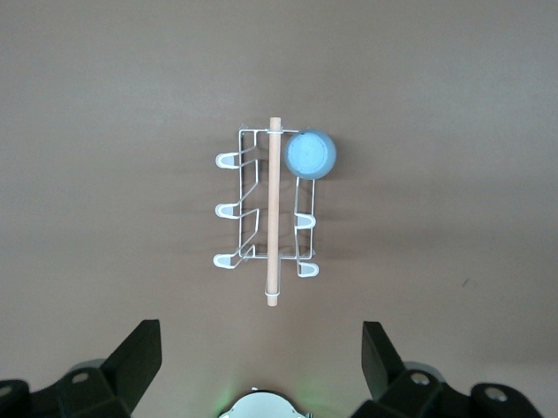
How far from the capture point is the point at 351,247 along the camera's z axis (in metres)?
0.631

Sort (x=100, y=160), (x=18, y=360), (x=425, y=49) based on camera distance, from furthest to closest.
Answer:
(x=18, y=360), (x=100, y=160), (x=425, y=49)

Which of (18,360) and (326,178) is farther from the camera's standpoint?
(18,360)

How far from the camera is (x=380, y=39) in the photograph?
1.819ft

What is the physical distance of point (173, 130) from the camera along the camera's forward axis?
0.596m

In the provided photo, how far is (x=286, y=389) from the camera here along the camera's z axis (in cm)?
70.1

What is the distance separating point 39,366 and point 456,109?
3.104 feet

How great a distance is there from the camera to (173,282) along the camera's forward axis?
656 millimetres

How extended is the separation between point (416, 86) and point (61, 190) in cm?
65.1

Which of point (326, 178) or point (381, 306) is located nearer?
point (326, 178)

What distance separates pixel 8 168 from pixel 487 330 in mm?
951

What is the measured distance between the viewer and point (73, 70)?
1.900 ft

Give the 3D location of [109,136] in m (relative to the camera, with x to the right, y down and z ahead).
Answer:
(-0.298, -0.127, 0.600)

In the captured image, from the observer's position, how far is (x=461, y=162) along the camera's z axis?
59.2 cm

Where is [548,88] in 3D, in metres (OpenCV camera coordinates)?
(0.449, -0.201, 0.563)

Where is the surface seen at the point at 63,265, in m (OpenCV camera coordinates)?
(-0.414, 0.110, 0.655)

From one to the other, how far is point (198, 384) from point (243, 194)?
0.416 metres

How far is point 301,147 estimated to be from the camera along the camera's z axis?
0.440 metres

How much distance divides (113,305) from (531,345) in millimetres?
829

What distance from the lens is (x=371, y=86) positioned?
1.872 feet

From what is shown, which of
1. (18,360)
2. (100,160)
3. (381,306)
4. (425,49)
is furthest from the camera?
(18,360)

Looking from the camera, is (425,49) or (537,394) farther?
(537,394)

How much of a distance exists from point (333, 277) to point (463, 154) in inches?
12.48
